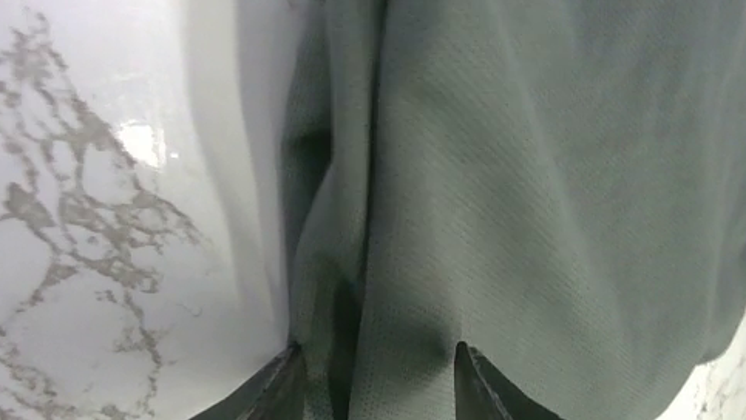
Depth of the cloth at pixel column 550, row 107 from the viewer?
approx. 160 millimeters
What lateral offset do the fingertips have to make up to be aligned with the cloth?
right: 46 millimeters
